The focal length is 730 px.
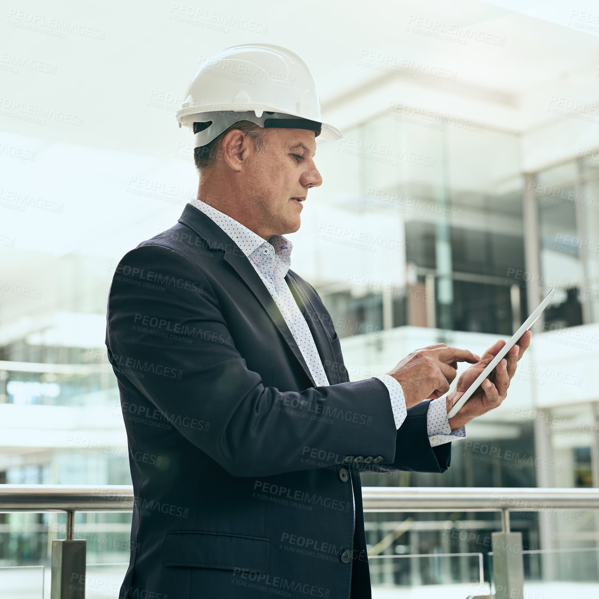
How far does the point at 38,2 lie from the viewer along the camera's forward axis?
754 centimetres

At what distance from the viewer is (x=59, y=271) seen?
14.4m

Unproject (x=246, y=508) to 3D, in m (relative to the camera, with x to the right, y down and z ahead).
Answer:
(-0.10, 0.38, 1.32)

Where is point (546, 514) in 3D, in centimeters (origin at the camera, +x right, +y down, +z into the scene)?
(398, 346, 1182)

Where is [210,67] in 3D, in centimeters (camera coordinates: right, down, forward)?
(-21, -54, 170)

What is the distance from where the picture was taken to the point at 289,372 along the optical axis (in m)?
1.43

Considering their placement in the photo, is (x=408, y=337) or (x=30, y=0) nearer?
(x=30, y=0)

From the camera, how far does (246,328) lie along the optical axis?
1.39 metres

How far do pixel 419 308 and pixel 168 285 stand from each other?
35.2 feet

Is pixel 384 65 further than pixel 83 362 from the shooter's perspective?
No

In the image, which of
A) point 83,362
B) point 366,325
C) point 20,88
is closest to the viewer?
point 20,88

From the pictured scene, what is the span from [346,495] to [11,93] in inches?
387

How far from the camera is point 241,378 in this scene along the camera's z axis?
4.11 feet

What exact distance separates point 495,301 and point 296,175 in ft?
39.2

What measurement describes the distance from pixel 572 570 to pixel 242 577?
1832 millimetres

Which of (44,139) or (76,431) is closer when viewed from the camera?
(44,139)

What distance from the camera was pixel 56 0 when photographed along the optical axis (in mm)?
7520

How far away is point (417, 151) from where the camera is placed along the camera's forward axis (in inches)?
468

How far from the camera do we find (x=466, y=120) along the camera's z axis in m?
12.0

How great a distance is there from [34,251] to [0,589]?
1300 cm

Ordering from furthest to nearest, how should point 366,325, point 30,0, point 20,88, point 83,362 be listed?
1. point 83,362
2. point 366,325
3. point 20,88
4. point 30,0

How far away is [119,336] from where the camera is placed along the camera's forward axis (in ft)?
4.44

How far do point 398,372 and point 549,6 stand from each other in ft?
26.1
